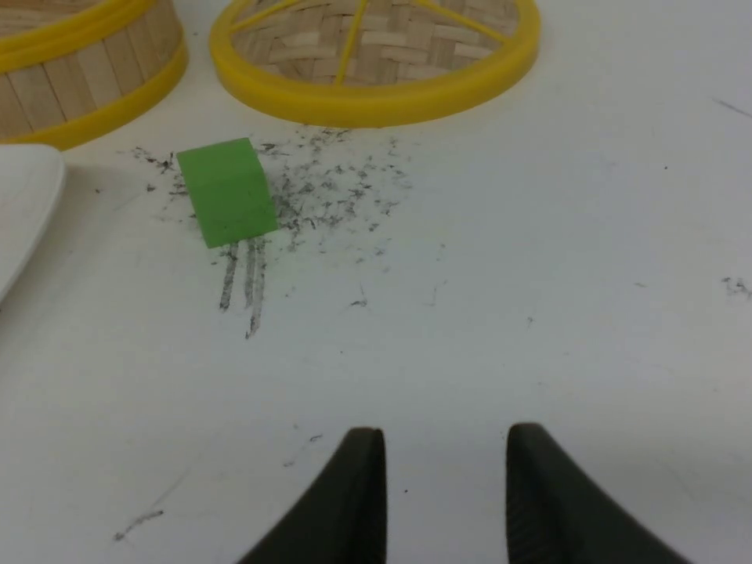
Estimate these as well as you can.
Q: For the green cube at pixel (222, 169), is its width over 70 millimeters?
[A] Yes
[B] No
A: B
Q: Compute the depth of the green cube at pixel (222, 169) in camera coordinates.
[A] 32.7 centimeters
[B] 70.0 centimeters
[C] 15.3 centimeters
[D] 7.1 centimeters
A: A
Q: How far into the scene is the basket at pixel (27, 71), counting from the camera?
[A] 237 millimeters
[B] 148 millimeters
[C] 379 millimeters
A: C
